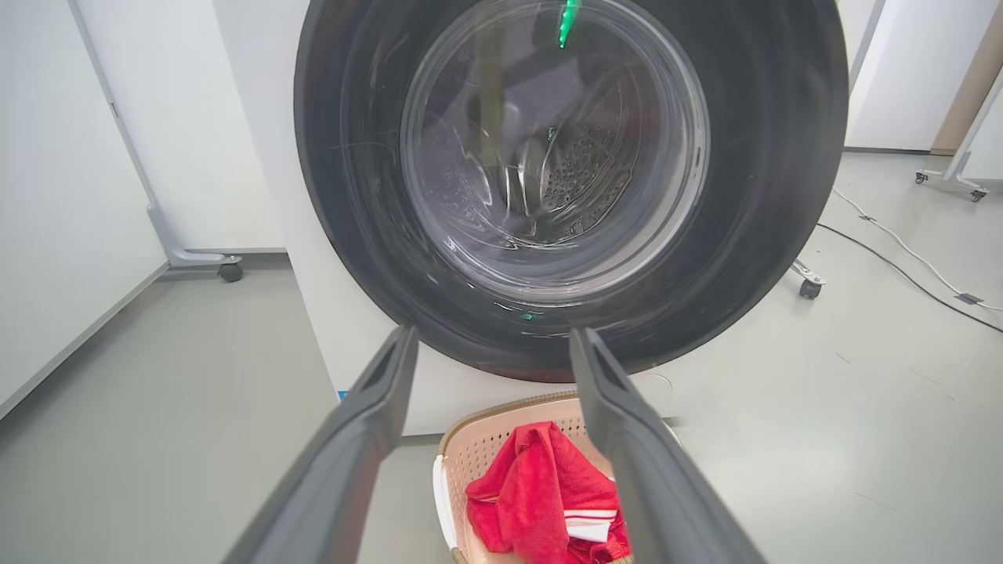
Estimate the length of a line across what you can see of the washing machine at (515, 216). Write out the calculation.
True size ≈ 52.4 cm
Edges: (280, 216), (818, 216)
Apparent size = 818 - 280 = 538 px
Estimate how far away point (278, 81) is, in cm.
35.2
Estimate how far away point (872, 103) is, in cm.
241.8
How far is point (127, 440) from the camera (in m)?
0.633
